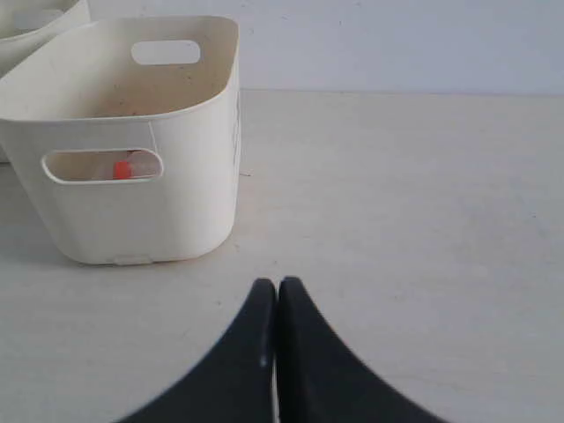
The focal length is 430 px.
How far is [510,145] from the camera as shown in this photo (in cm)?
50.8

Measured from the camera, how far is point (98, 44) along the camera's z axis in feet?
1.568

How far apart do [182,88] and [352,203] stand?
0.814 feet

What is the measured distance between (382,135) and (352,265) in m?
0.232

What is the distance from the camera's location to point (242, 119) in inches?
23.17

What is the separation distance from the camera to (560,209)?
412 millimetres

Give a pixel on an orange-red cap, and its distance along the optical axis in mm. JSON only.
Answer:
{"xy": [122, 170], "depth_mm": 474}

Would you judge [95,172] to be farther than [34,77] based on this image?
Yes

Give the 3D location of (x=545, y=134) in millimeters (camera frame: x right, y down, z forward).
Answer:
(318, -71, 528)

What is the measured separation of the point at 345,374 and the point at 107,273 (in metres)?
0.328

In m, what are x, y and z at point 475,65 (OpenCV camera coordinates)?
(0.272, -0.178, 0.612)

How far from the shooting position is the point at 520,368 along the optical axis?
0.283 m

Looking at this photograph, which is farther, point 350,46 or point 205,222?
point 350,46

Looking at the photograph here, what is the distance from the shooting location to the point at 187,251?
357 millimetres

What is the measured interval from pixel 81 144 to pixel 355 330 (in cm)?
22.4

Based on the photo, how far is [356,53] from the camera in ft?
2.040

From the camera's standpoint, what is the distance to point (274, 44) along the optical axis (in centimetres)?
62.8

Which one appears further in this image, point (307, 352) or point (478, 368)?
point (478, 368)
